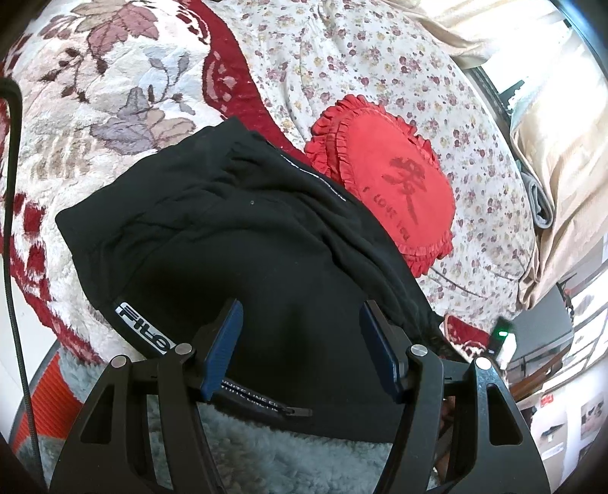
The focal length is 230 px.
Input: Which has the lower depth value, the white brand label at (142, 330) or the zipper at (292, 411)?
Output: the white brand label
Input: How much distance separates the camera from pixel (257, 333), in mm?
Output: 165 mm
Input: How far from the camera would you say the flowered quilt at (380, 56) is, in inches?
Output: 17.6 in
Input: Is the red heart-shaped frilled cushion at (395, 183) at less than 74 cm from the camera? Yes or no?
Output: yes
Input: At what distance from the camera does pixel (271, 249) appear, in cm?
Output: 19.6 cm
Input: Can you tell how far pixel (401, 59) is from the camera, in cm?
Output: 43.8 cm
